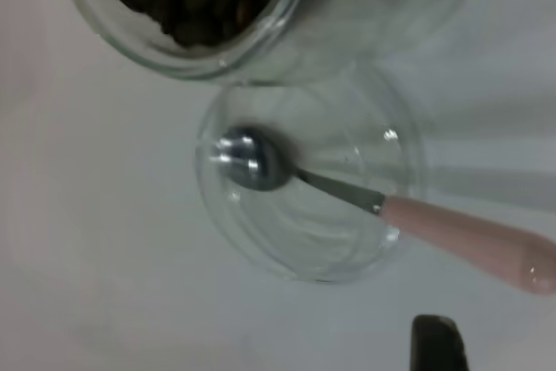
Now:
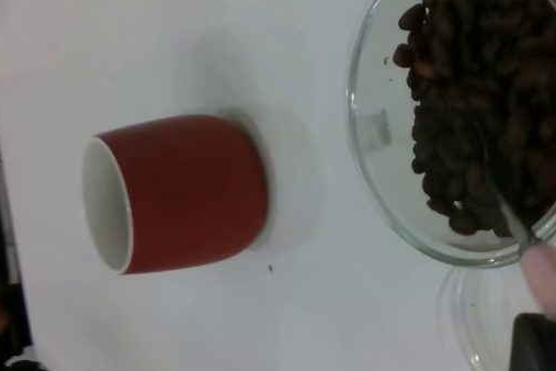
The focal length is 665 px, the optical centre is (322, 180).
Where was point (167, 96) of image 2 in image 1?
out of view
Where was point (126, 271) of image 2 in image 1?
out of view
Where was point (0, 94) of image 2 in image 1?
out of view
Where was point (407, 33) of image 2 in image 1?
out of view
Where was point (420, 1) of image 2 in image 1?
out of view
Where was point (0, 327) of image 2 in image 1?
out of view
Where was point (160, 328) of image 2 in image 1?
out of view
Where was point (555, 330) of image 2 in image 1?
on the gripper
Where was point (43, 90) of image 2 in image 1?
out of view
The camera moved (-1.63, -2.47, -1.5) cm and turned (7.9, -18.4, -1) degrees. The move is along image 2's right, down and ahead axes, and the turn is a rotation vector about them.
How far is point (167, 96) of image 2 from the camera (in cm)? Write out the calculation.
Match in image 1: out of view, so can't triangulate
Depth ≈ 48.5 cm
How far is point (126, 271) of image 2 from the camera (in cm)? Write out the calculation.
Match in image 1: out of view, so can't triangulate
Depth ≈ 37.7 cm
